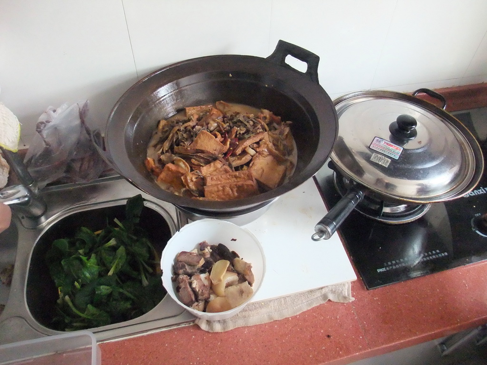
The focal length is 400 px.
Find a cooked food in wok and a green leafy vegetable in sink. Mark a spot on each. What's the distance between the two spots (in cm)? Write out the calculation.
Cooked food in wok: pixel (221, 152), depth ≈ 77.4 cm
Green leafy vegetable in sink: pixel (105, 273), depth ≈ 73.8 cm
Offset in the image plane ≈ 31.0 cm
Depth offset = 77.4 - 73.8 = 3.6 cm
Straight-line distance = √(offset in the image plane² + depth offset²) = √(31.0² + 3.6²) = 31.2 cm
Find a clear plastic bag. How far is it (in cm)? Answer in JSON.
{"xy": [63, 147], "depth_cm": 77.1}
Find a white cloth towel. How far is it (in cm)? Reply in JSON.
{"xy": [279, 308], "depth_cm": 69.1}
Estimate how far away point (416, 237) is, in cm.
79.7
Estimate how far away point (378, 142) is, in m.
0.762
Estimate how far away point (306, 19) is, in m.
0.810
